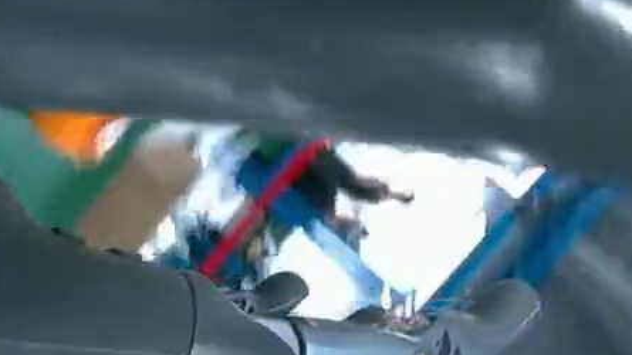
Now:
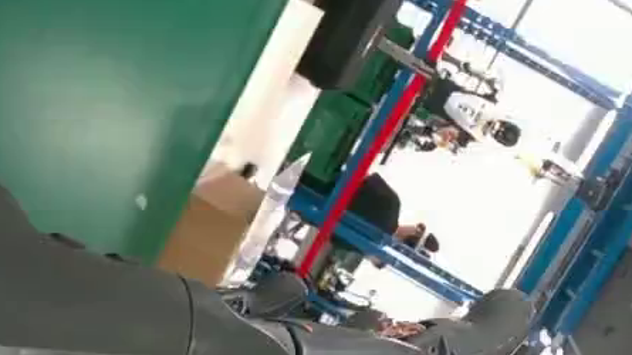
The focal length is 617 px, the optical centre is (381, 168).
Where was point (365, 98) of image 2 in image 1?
hidden
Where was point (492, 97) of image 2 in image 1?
hidden
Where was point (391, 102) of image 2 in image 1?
hidden
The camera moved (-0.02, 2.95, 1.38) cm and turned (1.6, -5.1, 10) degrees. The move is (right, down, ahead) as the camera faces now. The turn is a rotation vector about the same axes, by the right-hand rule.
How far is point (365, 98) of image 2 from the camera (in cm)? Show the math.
Match in image 1: hidden, so can't triangulate
Estimated depth ≈ 260.1 cm
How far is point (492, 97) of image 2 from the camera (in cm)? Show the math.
Match in image 1: hidden, so can't triangulate
Estimated depth ≈ 389.8 cm
